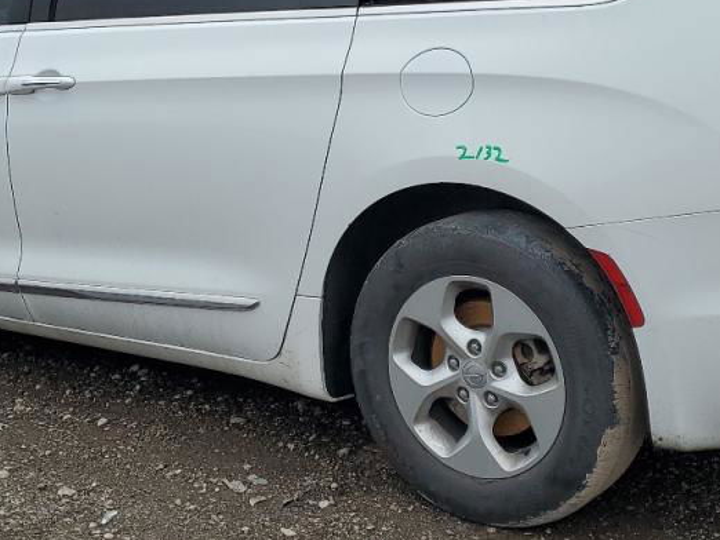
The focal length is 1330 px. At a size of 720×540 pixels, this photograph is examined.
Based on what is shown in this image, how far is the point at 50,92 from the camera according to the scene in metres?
3.81

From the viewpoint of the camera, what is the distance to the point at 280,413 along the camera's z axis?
4146 mm

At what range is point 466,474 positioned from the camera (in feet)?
10.7

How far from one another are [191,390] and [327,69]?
1.49 meters

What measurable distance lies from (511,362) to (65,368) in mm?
2024

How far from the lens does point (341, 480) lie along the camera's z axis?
365cm

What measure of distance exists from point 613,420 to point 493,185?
0.59 m

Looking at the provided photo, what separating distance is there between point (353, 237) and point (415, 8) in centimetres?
60

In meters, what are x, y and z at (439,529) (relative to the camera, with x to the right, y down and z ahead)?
(0.20, 0.64, 3.33)

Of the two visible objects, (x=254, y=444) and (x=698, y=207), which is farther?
(x=254, y=444)

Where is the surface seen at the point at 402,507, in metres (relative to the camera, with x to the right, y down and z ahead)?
(0.11, 0.61, 3.46)

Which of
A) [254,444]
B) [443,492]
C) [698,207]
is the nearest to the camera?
[698,207]

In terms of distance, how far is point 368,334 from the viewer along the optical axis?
3.31 metres

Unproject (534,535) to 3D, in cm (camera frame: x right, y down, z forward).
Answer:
(42, 64, 326)

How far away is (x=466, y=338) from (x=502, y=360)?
0.33 ft

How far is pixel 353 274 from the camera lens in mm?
3445

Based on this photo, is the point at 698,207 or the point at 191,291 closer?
the point at 698,207

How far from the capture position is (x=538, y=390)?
3073mm

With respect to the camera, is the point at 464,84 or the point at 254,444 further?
the point at 254,444

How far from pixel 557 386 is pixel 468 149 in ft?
1.89

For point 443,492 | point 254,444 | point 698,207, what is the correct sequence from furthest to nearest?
point 254,444 → point 443,492 → point 698,207

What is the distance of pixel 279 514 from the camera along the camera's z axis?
348 cm

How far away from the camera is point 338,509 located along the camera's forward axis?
11.4 ft
